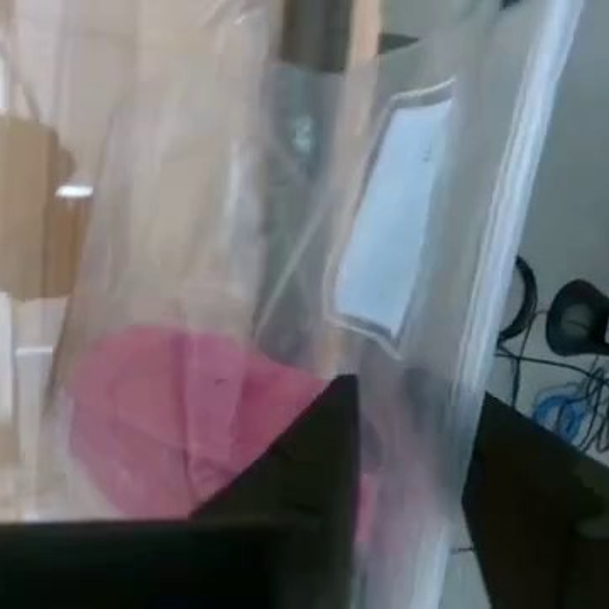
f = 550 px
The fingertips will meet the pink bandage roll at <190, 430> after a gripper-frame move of 62 mm to the left, 42 mm down and 52 mm forward.
